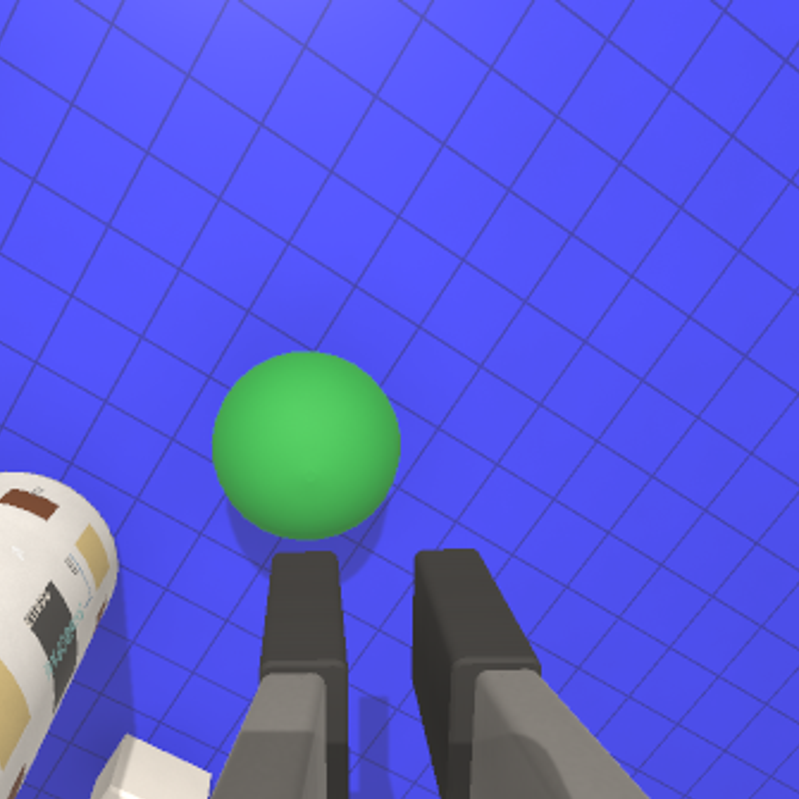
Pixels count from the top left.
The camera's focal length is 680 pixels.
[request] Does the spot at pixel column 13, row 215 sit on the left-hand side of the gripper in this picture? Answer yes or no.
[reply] Yes.
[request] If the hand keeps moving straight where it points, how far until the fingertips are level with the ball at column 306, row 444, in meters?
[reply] 0.070 m.
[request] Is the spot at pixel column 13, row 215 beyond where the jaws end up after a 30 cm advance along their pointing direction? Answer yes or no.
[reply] No.
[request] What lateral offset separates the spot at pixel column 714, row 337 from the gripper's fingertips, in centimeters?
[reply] 12.7 cm to the right.
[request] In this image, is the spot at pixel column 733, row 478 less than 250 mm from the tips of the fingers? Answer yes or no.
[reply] Yes.
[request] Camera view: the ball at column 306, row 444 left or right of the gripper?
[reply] Left.
